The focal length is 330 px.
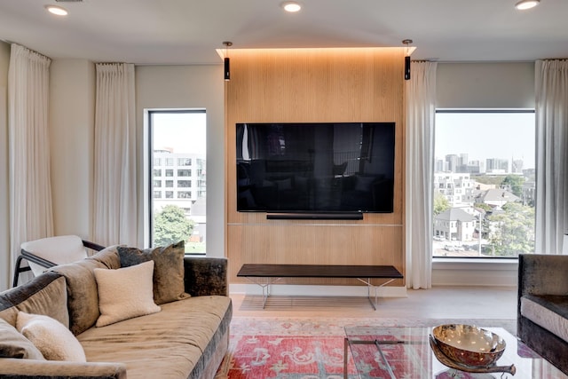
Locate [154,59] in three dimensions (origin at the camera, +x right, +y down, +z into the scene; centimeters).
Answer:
(-151, -152, 390)

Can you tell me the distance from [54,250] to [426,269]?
4.19 meters

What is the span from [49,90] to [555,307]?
533 centimetres

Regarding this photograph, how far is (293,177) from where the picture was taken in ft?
12.3

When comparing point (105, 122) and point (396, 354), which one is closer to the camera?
point (396, 354)

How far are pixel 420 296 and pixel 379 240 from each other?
80 centimetres

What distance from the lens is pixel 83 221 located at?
3.93m

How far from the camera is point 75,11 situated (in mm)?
2770

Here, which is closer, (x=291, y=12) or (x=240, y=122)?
(x=291, y=12)

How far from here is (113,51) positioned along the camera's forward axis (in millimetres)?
3658

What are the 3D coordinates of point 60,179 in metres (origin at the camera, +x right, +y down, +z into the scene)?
(-2.64, -0.12, 3.93)

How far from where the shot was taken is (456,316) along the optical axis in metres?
3.29

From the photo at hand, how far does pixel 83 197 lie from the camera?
155 inches

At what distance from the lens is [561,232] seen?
3.91 m

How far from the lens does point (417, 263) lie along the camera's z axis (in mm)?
4074

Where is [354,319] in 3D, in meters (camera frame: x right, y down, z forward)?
(0.68, 1.25, 3.21)

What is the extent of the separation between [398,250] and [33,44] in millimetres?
4520

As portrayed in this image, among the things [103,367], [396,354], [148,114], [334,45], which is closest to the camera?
[103,367]

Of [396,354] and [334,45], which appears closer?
[396,354]

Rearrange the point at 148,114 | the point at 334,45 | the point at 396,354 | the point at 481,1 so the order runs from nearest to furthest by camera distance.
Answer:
the point at 396,354 < the point at 481,1 < the point at 334,45 < the point at 148,114

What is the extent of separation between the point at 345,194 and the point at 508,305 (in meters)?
2.09

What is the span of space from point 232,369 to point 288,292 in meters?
1.58

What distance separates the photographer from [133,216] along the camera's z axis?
405 centimetres
